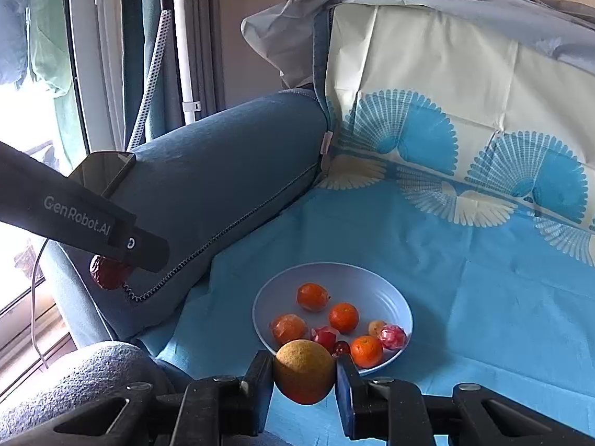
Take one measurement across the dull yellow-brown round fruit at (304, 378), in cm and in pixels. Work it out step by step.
Real size ≈ 2.2 cm
Edges: (304, 339), (304, 404)
Size in pixels = 404 − 339 = 65 px
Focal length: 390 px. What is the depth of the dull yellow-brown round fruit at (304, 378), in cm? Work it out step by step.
Depth = focal length × real size ÷ size in pixels = 390 × 2.2 ÷ 65 = 13.2 cm
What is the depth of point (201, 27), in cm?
96.4
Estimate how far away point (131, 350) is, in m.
0.382
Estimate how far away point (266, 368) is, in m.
0.120
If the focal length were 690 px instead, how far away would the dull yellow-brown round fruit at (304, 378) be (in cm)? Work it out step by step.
Depth = focal length × real size ÷ size in pixels = 690 × 2.2 ÷ 65 = 23.4 cm
